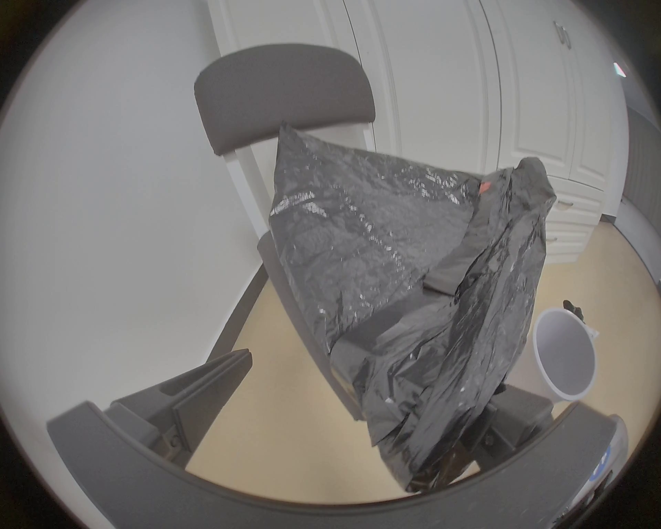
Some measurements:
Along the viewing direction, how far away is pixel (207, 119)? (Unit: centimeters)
21 centimeters
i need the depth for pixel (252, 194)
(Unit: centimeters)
32 centimeters
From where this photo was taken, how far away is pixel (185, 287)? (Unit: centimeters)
49 centimeters
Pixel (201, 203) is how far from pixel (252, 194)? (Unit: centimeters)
42 centimeters
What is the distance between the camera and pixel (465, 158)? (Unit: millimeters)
409 millimeters
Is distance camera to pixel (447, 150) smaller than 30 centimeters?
No
